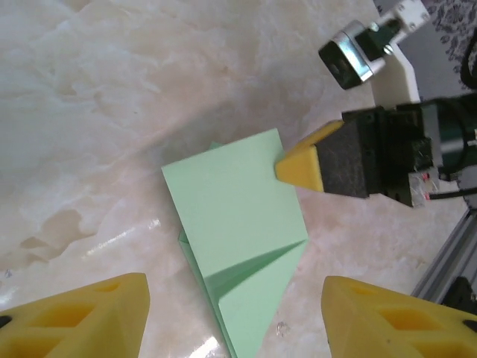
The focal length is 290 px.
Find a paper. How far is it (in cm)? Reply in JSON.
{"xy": [244, 242], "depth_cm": 22.3}
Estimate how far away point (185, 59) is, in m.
0.29
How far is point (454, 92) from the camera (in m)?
0.55
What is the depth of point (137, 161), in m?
0.24
